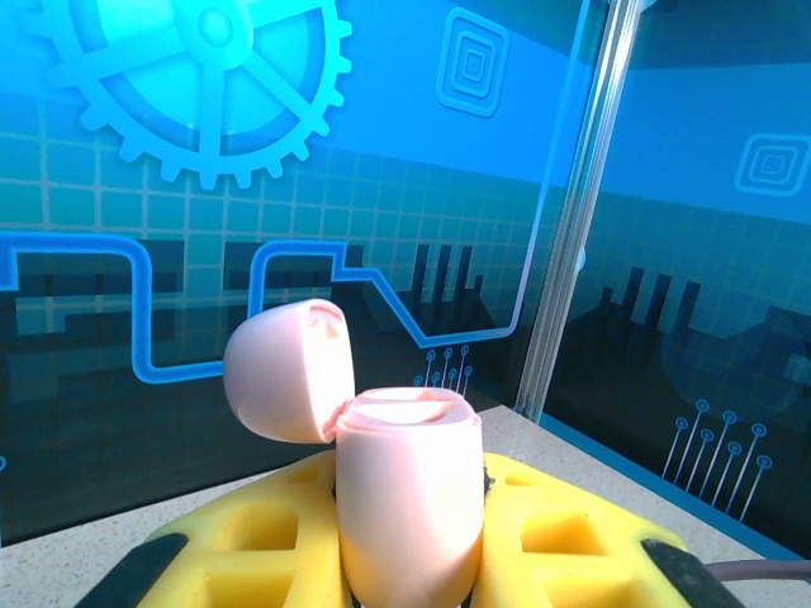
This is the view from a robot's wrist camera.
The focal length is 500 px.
Were the two exactly the same model, which would appear bigger in this gripper's view, the gear graphic or the lid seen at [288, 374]? the lid
First claim: the lid is nearer the camera than the gear graphic. Second claim: the gear graphic is nearer the camera than the lid. Which is false, the second claim or the first claim? the second claim
Reading the image from its top edge downward, does the gear graphic come after the lid? no
Which side border of the image, left or right, has less space between it and the gear graphic? left
To keep the gear graphic in view, which half of the photo should you cover, the right or left? right
